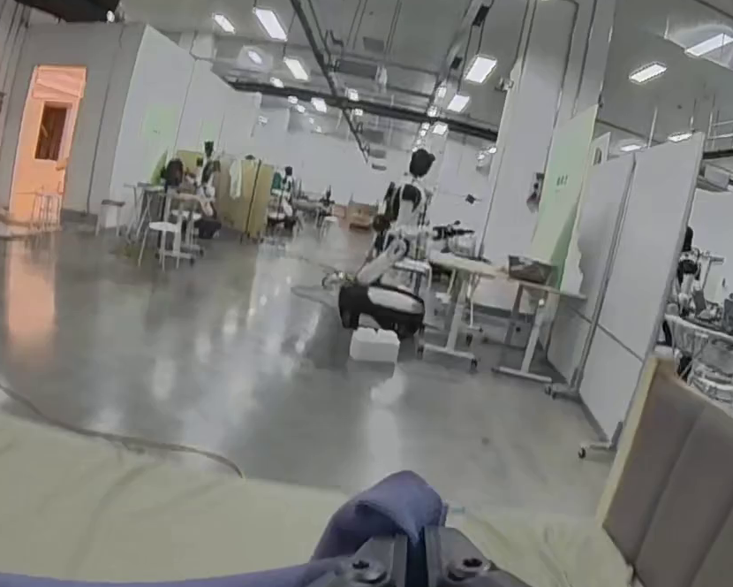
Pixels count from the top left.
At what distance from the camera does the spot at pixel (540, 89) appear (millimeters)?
approx. 5355 millimeters

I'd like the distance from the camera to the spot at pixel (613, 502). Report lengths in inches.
approx. 34.1 inches

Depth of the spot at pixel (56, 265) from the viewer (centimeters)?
approx. 424.4 centimeters

